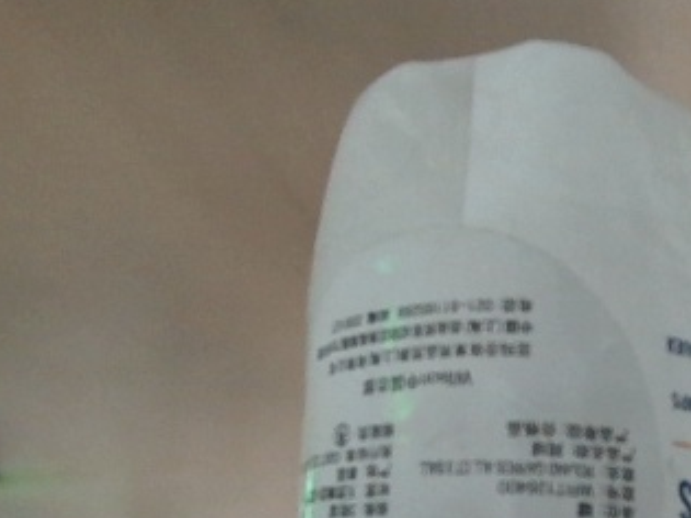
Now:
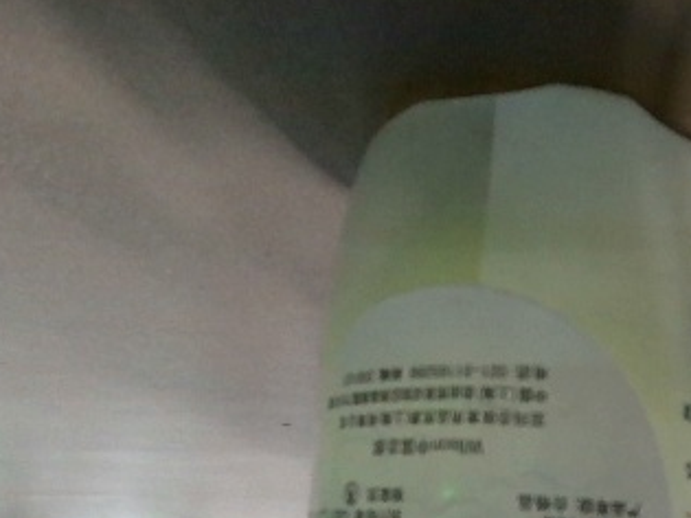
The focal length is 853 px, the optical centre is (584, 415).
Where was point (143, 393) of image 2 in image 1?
[197, 209]
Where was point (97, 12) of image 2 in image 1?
out of view
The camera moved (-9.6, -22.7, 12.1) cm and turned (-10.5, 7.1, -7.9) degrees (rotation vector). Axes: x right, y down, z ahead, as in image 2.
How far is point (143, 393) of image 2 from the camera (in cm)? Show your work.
In image 1: (197, 209)
Lens distortion: small
Without the rotation = (197, 209) rotated by (10.5, -7.1, 7.9) degrees = (75, -56)
Disparity in y = -56 - 393 = -449 px
Pixels from centre = -56 - 415 = -471 px
Depth = (focal length * move down - pixels from centre * move ahead) / disparity = (853 * (-22.7) - (-471) * 12.1) / (-449) = (-19363.1 - (-5699.1)) / (-449) = -13664 / (-449) = 30.4 cm
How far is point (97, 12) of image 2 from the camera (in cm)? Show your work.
In image 1: out of view, so can't triangulate
Depth by eye ≈ 10.3 cm
